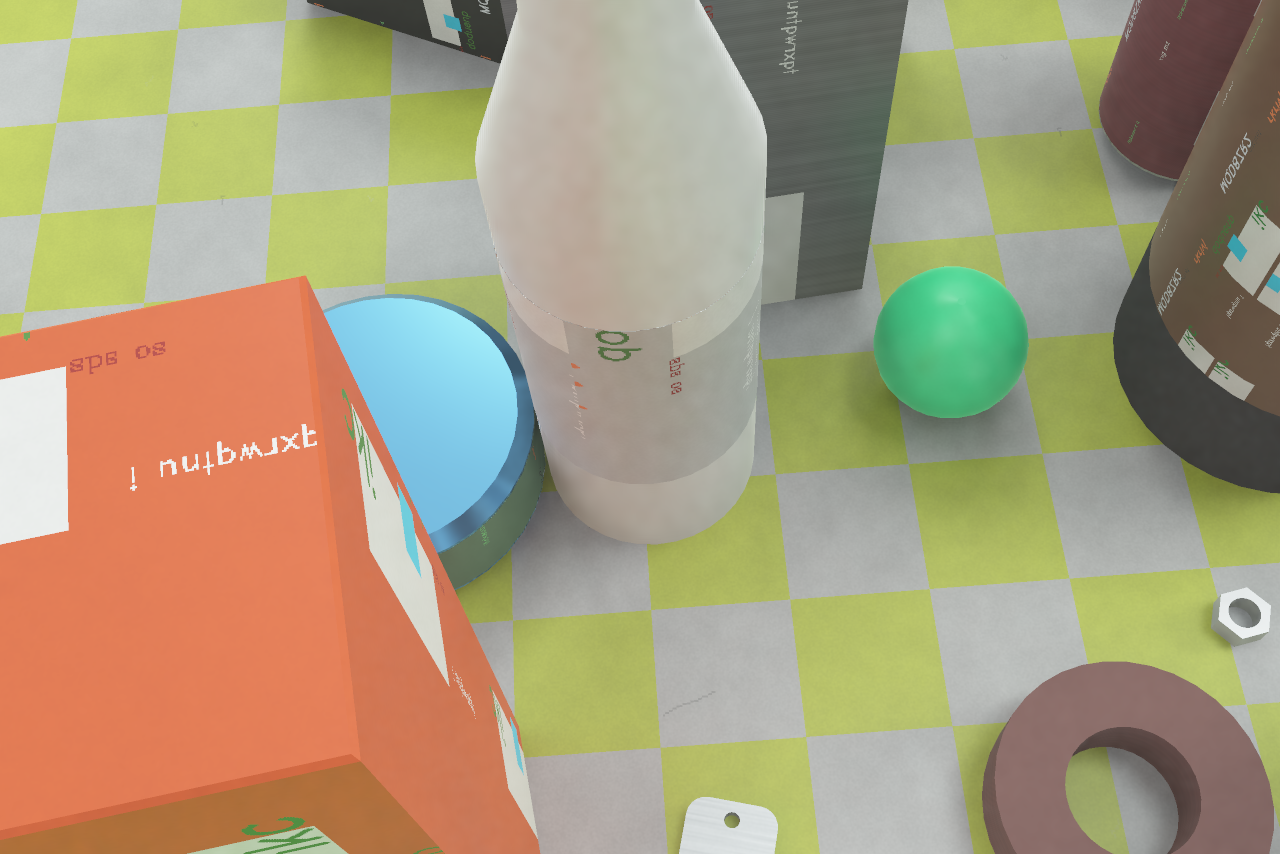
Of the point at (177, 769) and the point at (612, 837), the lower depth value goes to the point at (177, 769).
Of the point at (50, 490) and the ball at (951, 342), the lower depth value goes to the point at (50, 490).
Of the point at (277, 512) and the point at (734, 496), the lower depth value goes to the point at (277, 512).
